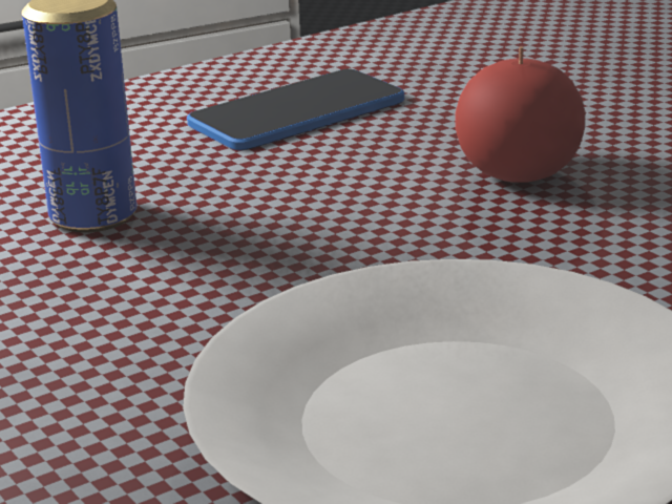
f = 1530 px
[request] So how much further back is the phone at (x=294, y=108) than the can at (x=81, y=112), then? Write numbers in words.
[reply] Nineteen centimetres
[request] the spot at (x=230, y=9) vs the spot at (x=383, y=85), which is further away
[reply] The spot at (x=230, y=9)
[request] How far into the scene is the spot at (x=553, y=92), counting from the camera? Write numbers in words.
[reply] Ninety-one centimetres
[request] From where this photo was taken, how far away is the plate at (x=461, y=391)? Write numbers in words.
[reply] Seventy-two centimetres
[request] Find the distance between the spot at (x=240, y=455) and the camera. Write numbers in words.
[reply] Sixty-six centimetres
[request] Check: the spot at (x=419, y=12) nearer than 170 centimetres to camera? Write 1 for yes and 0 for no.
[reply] 1
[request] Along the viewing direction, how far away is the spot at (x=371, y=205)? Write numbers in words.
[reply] Ninety-three centimetres
